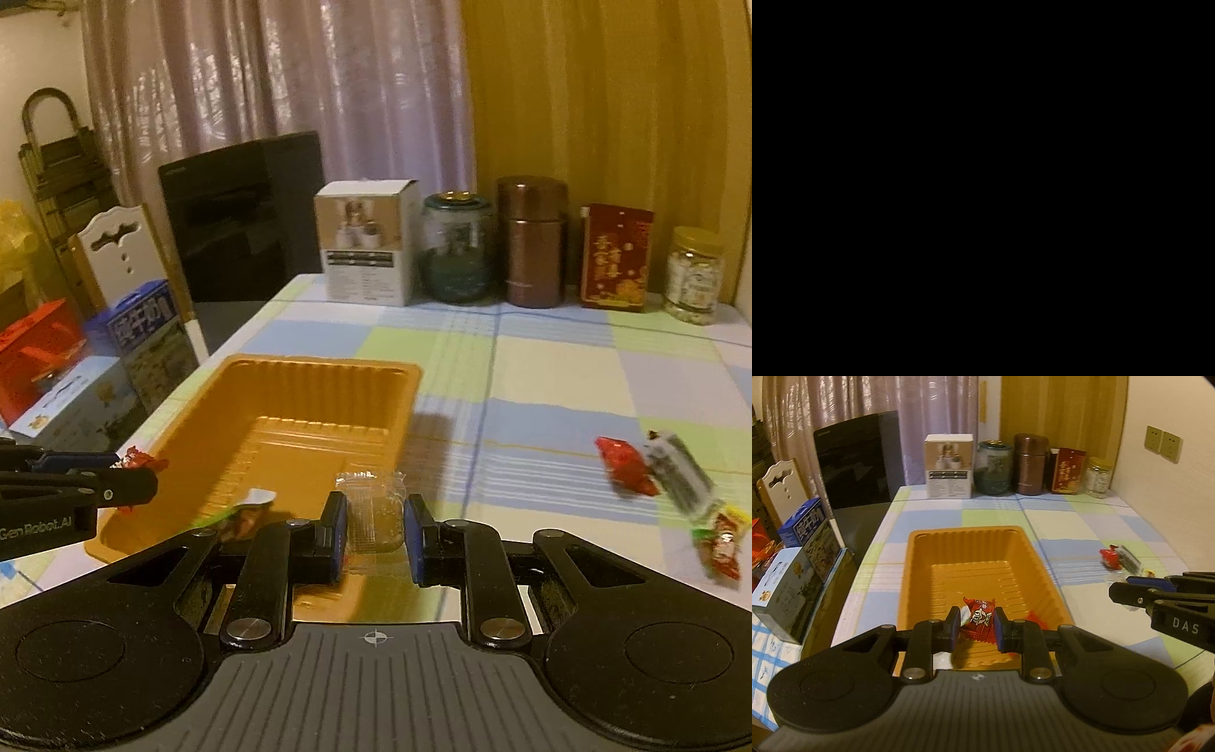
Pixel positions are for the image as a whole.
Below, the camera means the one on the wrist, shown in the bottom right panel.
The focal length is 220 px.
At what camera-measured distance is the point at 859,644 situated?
0.247 ft

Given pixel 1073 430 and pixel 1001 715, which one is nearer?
pixel 1001 715

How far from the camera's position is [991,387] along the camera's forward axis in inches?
25.37

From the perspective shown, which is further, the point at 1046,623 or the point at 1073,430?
the point at 1073,430

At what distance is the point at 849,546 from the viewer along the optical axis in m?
0.936

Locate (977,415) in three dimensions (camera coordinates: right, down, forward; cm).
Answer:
(0.0, -95.0, 120.6)

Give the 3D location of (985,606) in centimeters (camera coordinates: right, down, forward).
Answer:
(0.6, 3.4, 15.5)

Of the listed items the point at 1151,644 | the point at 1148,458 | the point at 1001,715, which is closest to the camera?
the point at 1001,715

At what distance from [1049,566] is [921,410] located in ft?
4.639

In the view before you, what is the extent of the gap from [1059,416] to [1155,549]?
0.530 meters

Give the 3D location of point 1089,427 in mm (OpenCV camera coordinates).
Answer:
(413, -483, 608)

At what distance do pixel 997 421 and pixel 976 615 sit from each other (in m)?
0.686

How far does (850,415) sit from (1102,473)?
1.576 meters

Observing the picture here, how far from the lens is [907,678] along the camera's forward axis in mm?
58

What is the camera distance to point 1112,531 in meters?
0.525

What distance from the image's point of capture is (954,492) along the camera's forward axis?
61.8 cm

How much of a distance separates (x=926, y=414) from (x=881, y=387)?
0.423m

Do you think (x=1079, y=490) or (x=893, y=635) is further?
(x=1079, y=490)

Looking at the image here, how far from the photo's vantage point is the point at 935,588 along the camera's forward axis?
0.365 meters

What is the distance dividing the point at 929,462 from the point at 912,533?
28.6 centimetres

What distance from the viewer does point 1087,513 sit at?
0.594 meters

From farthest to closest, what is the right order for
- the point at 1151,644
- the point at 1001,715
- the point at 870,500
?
the point at 870,500, the point at 1151,644, the point at 1001,715

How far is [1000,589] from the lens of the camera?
368 mm
